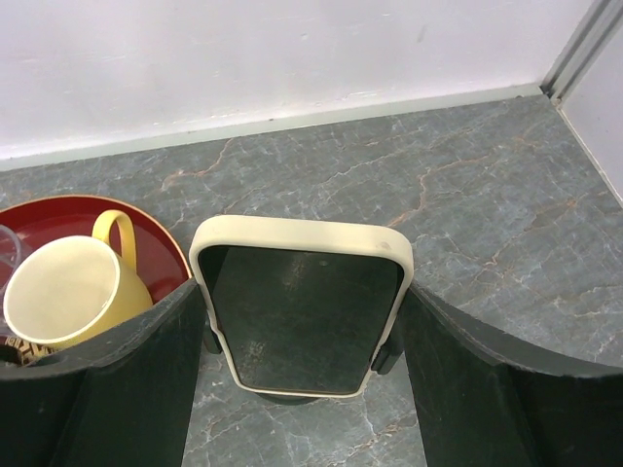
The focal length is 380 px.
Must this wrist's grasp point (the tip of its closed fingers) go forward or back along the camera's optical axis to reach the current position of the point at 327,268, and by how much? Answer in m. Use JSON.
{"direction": "back", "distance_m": 0.025}

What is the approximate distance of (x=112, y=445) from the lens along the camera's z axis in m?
0.074

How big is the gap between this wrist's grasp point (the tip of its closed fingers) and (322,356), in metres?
0.048

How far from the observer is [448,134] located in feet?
1.538

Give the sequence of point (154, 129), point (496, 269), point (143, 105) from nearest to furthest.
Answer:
point (496, 269)
point (143, 105)
point (154, 129)

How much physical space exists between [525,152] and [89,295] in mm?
479

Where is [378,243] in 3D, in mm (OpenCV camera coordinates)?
(21, 3, 117)

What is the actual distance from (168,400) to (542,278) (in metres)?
0.386

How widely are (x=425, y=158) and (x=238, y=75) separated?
0.790 feet

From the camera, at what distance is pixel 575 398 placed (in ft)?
0.163

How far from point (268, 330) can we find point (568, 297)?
342 mm

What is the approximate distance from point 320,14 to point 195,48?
0.451ft

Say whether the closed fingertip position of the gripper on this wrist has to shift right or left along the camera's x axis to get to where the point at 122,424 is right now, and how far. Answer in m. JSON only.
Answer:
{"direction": "left", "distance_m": 0.037}

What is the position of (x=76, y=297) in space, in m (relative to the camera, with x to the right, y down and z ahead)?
(-0.170, 0.046, 0.274)

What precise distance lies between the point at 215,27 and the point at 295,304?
0.354m

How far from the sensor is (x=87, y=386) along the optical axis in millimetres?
65

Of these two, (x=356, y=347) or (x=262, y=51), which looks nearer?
(x=356, y=347)

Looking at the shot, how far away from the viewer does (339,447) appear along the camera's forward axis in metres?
0.311

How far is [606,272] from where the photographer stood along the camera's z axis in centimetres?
37.9

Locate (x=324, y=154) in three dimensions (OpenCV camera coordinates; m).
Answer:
(0.018, -0.096, 0.457)

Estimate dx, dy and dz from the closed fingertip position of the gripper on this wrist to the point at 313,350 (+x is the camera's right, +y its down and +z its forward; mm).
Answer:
(4, 32, 24)

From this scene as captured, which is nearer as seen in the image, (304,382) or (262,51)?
(304,382)

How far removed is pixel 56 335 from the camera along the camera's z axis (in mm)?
256

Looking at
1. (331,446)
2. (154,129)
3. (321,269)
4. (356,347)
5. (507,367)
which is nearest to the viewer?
(507,367)

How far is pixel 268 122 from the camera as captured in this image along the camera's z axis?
487mm

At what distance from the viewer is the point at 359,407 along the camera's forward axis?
325 millimetres

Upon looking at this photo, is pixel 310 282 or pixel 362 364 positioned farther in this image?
pixel 362 364
